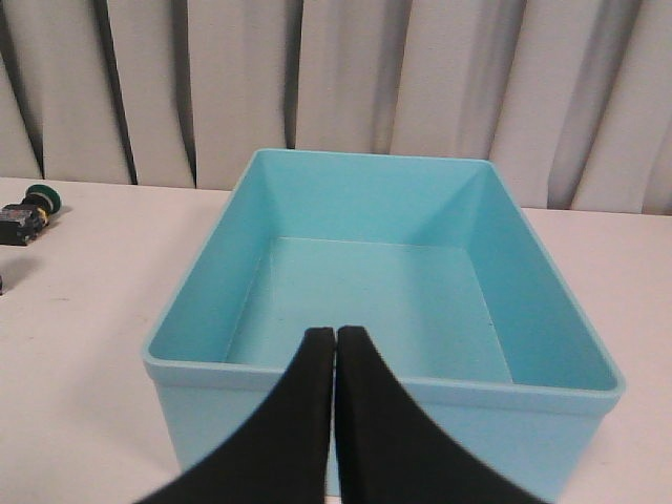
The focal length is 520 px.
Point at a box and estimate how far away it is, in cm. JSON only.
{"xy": [412, 249], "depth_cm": 55.7}
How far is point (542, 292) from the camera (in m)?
0.353
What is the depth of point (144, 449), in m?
0.334
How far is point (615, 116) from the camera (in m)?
0.587
